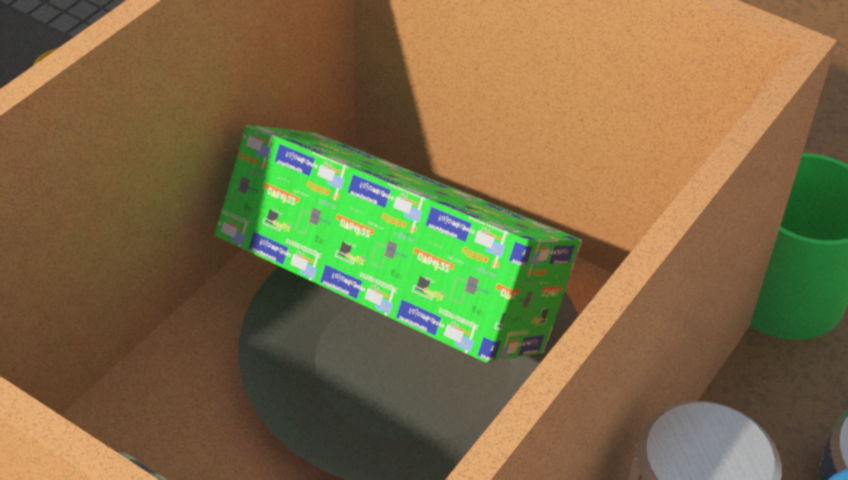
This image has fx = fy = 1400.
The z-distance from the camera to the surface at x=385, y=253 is 749 mm.
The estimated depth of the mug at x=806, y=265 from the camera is 800 mm.
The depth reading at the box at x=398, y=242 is 745 mm.
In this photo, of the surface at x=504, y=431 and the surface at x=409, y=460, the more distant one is the surface at x=409, y=460.
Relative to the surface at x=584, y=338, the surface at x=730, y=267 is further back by 162 mm.
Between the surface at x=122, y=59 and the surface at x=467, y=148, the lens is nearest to the surface at x=122, y=59.
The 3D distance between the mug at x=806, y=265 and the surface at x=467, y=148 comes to 220 mm.
